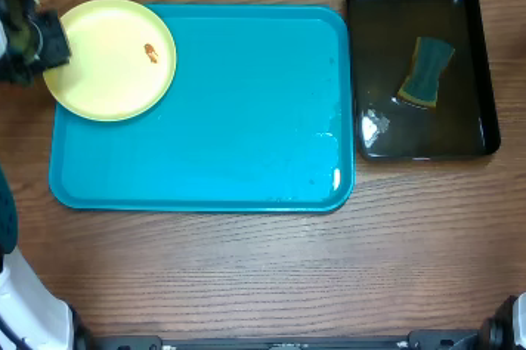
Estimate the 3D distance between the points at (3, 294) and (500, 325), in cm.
49.5
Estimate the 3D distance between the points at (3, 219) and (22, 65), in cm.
34.0
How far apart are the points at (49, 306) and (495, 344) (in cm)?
45.5
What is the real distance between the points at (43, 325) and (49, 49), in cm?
34.1
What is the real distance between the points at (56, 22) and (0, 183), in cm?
35.5
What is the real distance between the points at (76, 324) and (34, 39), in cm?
32.5
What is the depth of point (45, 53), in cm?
83.5
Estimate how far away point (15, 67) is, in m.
0.830
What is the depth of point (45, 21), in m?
0.842
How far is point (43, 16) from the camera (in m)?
0.843
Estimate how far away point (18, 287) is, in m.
0.585
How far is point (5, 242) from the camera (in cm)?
50.7
